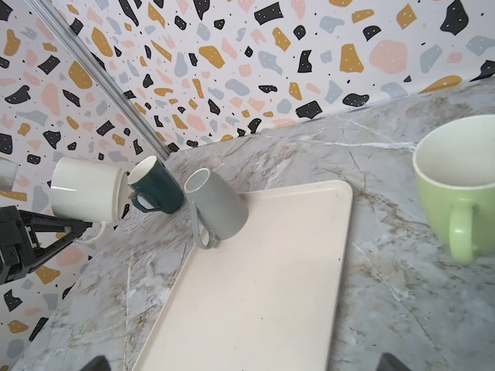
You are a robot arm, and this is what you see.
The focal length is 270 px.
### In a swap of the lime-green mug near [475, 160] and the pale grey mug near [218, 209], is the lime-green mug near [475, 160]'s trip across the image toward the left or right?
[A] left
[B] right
[A] left

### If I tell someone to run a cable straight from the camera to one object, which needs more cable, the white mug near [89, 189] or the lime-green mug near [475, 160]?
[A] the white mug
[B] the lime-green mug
[A] the white mug

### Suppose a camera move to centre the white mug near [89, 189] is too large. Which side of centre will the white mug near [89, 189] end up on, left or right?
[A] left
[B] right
[B] right

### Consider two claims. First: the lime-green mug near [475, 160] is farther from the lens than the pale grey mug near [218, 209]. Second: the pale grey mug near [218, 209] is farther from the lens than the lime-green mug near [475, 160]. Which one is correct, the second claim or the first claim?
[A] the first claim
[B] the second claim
[B] the second claim

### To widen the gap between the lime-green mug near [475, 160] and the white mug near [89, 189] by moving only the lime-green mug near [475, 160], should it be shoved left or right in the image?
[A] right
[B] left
[A] right

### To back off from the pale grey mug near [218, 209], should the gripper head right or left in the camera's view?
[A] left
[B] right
[B] right

